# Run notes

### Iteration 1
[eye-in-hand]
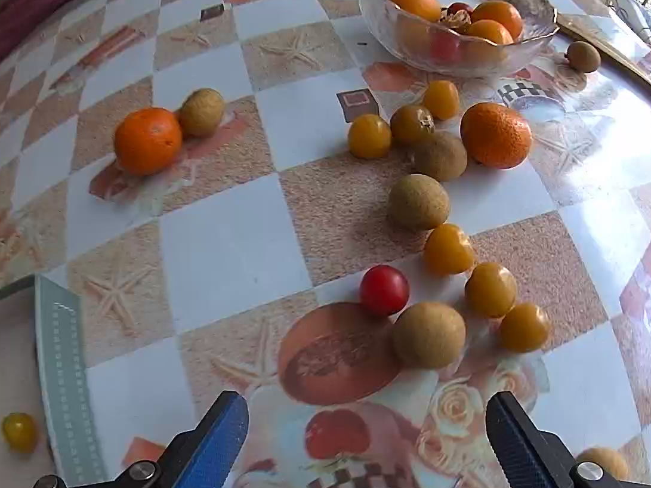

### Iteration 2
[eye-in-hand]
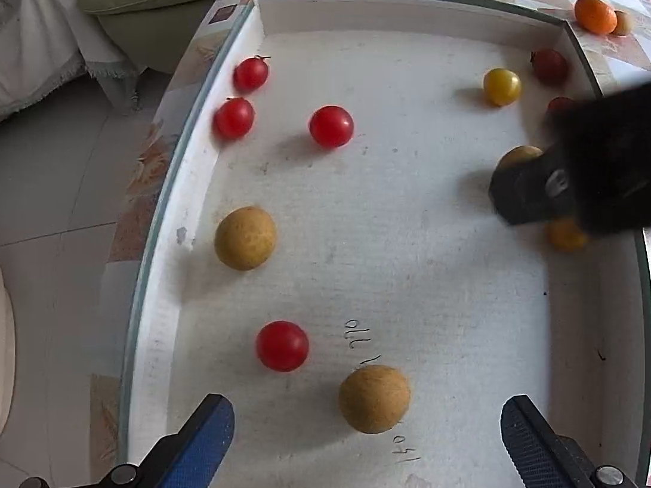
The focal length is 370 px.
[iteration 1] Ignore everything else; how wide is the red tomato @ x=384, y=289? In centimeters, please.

I'd put it at 2.0 centimeters.

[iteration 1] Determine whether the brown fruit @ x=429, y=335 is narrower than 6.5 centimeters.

Yes

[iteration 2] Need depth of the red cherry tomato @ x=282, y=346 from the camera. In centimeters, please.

The camera is 13.5 centimeters from the red cherry tomato @ x=282, y=346.

